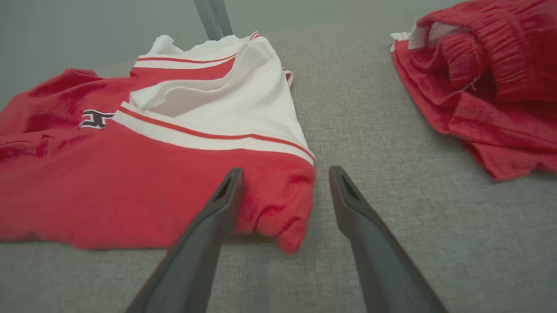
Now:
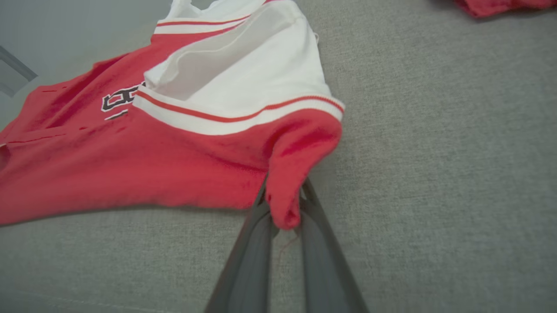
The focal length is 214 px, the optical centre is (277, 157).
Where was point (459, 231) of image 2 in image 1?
out of view
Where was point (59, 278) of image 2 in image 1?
out of view
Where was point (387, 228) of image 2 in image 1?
out of view
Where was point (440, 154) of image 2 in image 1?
out of view
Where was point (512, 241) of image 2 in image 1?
out of view
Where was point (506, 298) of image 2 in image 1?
out of view
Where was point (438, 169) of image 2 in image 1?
out of view
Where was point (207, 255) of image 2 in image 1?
out of view
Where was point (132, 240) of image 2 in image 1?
out of view
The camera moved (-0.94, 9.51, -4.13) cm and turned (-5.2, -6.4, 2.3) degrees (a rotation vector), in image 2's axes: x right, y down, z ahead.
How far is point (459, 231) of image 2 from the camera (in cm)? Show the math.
Match in image 1: out of view, so can't triangulate
Estimated depth ≈ 9.5 cm
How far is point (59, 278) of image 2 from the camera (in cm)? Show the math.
Match in image 1: out of view, so can't triangulate
Estimated depth ≈ 14.5 cm
